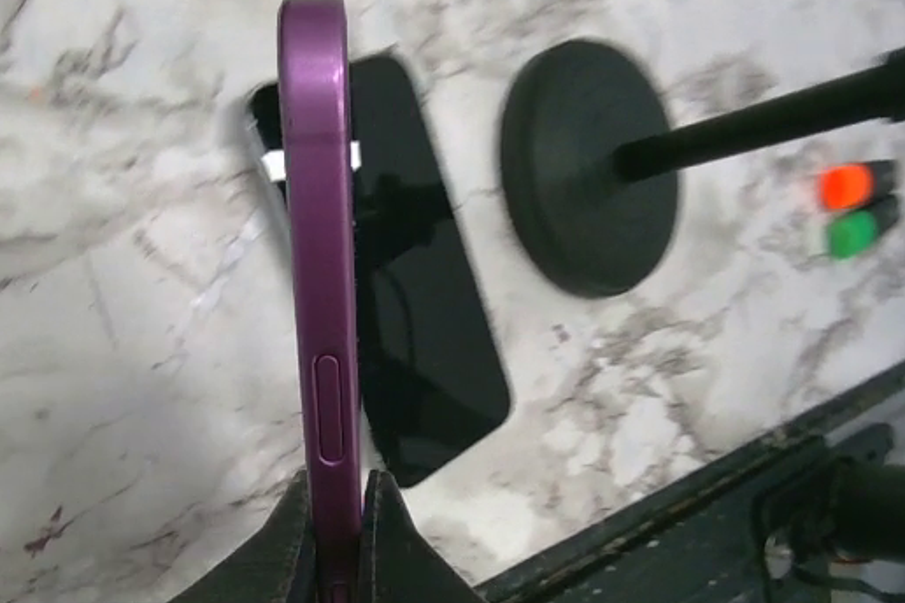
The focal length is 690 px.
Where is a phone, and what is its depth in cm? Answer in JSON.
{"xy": [435, 395], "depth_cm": 25.7}
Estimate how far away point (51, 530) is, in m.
0.191
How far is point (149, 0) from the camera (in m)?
0.200
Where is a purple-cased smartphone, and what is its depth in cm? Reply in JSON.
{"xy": [311, 18], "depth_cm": 7.8}
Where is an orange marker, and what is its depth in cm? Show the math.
Location: (849, 184)
Endpoints: (856, 163), (860, 206)
Size in pixels = sqrt((860 - 856)**2 + (206 - 163)**2) = 43 px
True size ~ 2.9 cm
Distance = focal length * true size / size in pixels = 690 * 2.9 / 43 = 46.5 cm
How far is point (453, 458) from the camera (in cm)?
26.4
